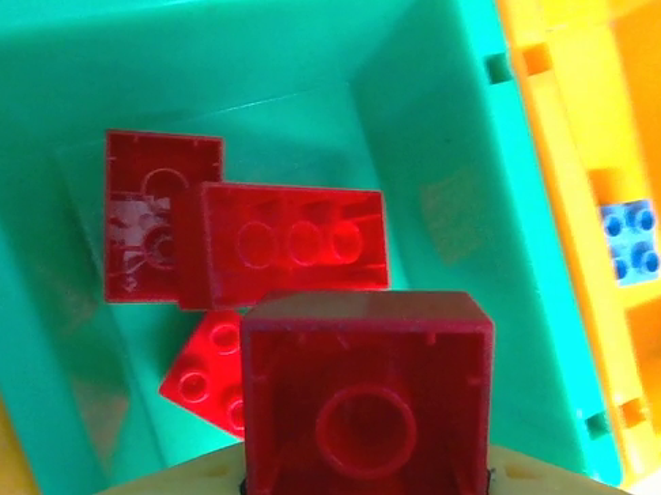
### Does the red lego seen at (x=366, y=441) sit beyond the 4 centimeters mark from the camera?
Yes

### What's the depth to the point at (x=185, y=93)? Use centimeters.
Around 15.1 centimeters

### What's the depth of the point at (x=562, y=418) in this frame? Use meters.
Around 0.126 meters

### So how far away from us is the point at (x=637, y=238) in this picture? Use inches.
Around 7.7 inches

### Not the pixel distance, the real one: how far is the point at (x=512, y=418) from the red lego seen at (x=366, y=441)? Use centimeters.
Around 9.5 centimeters

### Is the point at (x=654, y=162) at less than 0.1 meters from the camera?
No

